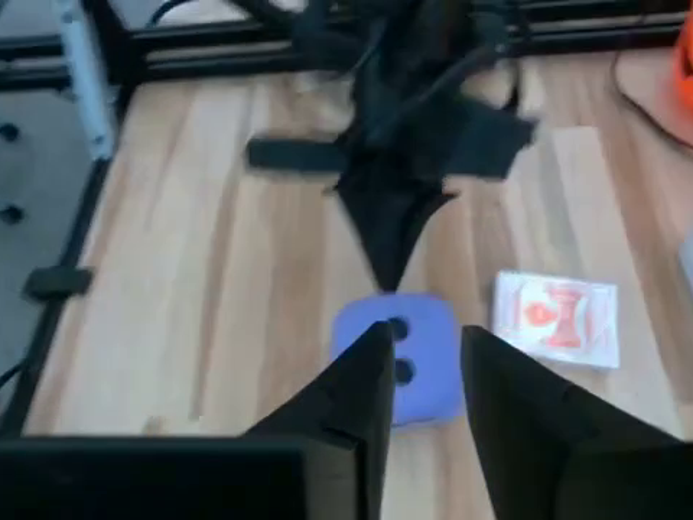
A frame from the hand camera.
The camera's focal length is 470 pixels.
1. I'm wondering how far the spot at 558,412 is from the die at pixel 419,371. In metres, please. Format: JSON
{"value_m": 0.226}
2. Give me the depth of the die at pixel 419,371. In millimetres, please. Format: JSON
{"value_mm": 283}
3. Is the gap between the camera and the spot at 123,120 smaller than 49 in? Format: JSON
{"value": true}
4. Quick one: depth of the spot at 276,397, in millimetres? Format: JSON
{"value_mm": 369}
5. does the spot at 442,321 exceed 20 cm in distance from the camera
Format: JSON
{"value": true}
